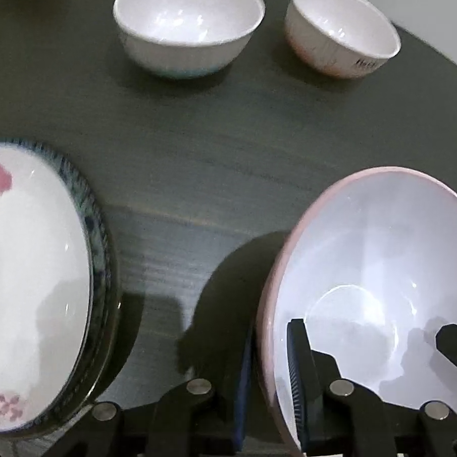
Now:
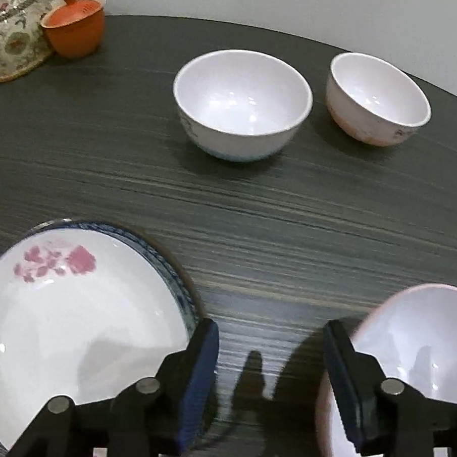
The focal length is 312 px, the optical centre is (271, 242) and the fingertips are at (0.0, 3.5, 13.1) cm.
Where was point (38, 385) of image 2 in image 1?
out of view
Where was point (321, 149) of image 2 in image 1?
[274, 76]
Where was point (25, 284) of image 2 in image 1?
out of view
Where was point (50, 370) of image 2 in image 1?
out of view
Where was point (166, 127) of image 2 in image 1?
[112, 46]
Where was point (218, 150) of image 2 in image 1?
[156, 65]
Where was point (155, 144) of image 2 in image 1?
[99, 63]
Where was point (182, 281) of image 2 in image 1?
[96, 201]
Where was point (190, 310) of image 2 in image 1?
[99, 230]
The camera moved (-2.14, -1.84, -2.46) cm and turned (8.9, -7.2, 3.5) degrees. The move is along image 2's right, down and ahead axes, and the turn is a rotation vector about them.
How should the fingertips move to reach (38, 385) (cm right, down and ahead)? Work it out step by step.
Match in image 1: out of view, so can't triangulate
Estimated depth ≈ 15.6 cm
Right of the camera ≈ -16.3 cm
Down from the camera ≈ 10.0 cm
Offset = (right, down, depth) - fingertips = (-16.3, 10.0, 15.6) - (0.0, 3.5, 13.1) = (-16.3, 6.5, 2.5) cm
Would closing now pinch that exact spot? no
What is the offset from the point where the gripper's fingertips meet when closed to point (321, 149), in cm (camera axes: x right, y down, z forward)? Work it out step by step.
Match in image 1: (274, 76)
Lens distortion: too large to triangulate
Estimated depth ≈ 29.3 cm
Right of the camera ≈ 4.9 cm
Down from the camera ≈ -9.1 cm
Offset = (right, down, depth) - fingertips = (4.9, -9.1, 29.3) - (0.0, 3.5, 13.1) = (4.9, -12.6, 16.2) cm
Would closing now pinch that exact spot? no
